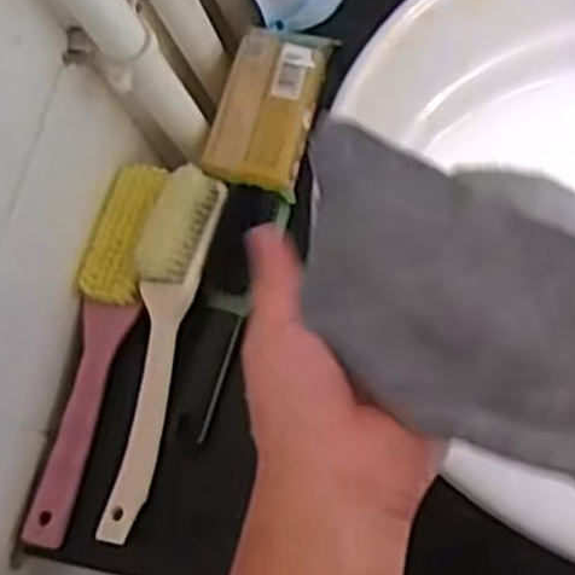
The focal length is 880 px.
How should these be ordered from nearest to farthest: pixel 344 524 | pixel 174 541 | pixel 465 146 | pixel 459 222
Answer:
pixel 344 524
pixel 459 222
pixel 174 541
pixel 465 146

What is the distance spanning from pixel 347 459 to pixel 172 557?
0.230 metres

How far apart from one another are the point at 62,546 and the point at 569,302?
1.104 ft

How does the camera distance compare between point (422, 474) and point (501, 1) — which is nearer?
point (422, 474)

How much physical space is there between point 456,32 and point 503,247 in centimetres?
26.7

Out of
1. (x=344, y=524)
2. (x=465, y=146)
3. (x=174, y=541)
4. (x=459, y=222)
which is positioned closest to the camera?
(x=344, y=524)

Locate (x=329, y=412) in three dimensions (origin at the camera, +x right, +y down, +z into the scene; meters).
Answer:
(0.016, 0.048, 0.337)

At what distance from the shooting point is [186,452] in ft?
1.729

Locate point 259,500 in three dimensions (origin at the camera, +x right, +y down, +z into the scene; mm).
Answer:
(-10, 80, 332)

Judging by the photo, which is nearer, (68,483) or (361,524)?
(361,524)

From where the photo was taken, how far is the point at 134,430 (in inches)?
20.52

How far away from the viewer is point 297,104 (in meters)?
0.555

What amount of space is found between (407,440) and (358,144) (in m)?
0.142

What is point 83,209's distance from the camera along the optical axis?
539mm

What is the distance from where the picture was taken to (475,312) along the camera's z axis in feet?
1.099

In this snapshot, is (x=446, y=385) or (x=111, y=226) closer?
(x=446, y=385)

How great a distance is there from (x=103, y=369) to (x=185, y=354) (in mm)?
48

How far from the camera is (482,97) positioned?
0.572 m

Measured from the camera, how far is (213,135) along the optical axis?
22.00 inches

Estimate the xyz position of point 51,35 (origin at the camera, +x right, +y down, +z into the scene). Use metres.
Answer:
(-0.116, -0.126, 0.467)

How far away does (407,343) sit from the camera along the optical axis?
35.0 cm

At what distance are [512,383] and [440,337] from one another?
3.8 cm

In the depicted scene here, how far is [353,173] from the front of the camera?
40.6cm
